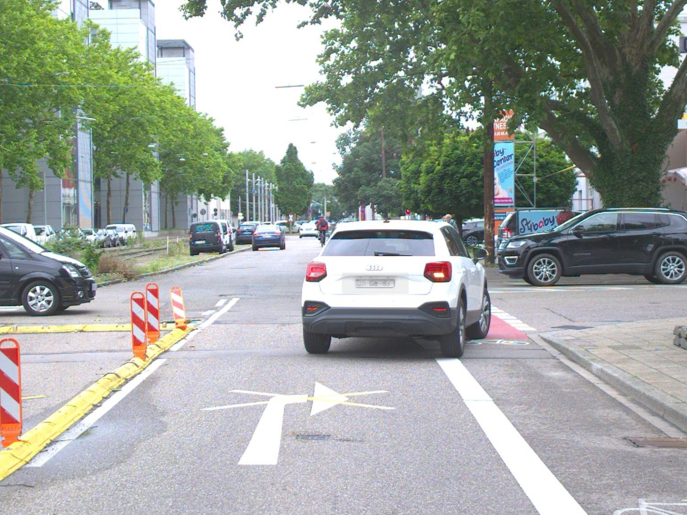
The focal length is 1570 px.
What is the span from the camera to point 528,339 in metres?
20.3

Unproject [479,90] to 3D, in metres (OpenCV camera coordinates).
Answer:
(3.27, -3.99, 37.60)

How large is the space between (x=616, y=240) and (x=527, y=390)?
723 inches

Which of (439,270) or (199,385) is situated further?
(439,270)

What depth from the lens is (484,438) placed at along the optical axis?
1155 cm

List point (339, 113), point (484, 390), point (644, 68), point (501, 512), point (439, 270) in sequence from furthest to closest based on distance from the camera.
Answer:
point (339, 113) > point (644, 68) > point (439, 270) > point (484, 390) > point (501, 512)

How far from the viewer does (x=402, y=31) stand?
142ft

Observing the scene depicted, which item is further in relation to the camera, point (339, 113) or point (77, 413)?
point (339, 113)

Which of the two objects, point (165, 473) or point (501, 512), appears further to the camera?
point (165, 473)

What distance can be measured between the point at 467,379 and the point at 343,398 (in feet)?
6.99

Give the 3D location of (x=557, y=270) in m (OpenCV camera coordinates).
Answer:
(4.44, 0.27, 32.57)

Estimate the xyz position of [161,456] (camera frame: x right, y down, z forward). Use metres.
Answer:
(-1.22, 1.33, 10.52)

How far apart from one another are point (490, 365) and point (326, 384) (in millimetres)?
2694

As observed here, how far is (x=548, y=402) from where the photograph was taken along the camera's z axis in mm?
13723

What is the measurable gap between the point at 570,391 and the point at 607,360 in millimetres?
2271

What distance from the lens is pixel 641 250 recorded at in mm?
32586

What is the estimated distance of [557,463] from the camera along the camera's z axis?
33.8 feet

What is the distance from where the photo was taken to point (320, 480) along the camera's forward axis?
383 inches

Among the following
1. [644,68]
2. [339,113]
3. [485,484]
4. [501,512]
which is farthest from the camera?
[339,113]

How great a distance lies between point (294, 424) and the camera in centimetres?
1220

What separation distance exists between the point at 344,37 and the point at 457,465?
3756cm

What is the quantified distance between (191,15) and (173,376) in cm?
2339

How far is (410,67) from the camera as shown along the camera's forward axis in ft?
139
